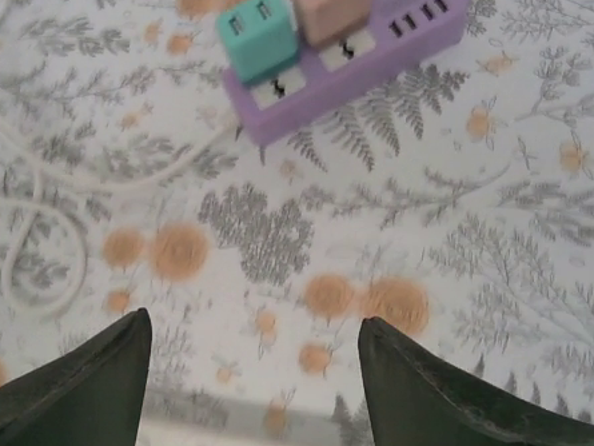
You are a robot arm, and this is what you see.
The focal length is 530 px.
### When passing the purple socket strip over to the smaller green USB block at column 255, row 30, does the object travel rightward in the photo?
no

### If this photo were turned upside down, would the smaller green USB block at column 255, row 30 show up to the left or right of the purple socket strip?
right

